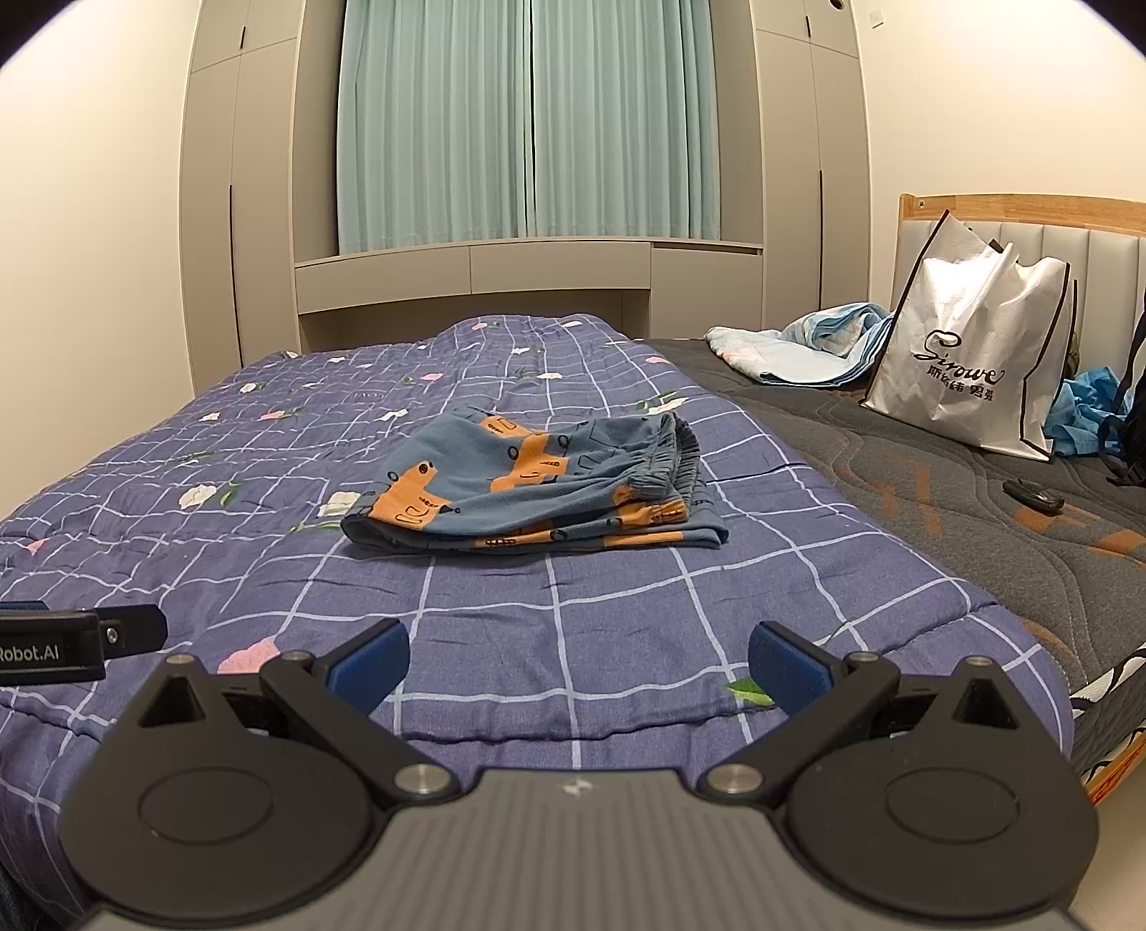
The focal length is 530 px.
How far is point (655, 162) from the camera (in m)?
2.107
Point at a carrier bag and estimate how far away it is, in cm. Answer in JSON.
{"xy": [973, 360], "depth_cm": 56.9}
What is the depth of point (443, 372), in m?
0.922
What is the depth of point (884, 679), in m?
0.073
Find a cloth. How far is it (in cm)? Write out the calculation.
Position in the image: (483, 483)
Edge pixels: (382, 479), (698, 479)
Apparent span = 698 - 382 = 316 px
Physical span ≈ 20.6 cm
Depth = focal length * physical span / apparent span = 530 * 20.6 / 316 = 34.6 cm
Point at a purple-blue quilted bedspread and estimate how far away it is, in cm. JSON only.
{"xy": [602, 657], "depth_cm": 22.2}
